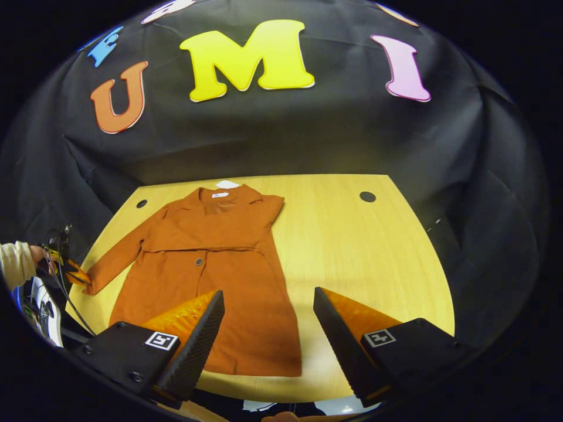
Question: At what distance from the camera does the rust-orange coat near (212, 264) appear in inches? Digits only.
Answer: 15.5

Question: What depth would a depth sensor at the camera report for point (380, 199) in inches? Digits only.
Answer: 22.2

Question: Work out how far the desk near (361, 258) is from the camera's viewpoint. In inches, please. Digits only.
Answer: 15.6

Question: Which is the more faraway one, point (414, 285) or point (225, 221)?
Answer: point (225, 221)

Question: Point (419, 252) and point (125, 315): which is further from the camera?
Answer: point (419, 252)

Question: How far back from the lens is point (247, 194) in inches? Digits only.
Answer: 23.2

Question: What's the camera depth reading for point (402, 230) in inches? Digits only.
Answer: 17.8

Question: how far is the desk near (361, 258) from the rust-orange coat near (212, 264) in real life
In inches, please. Digits only.
Answer: 13.5

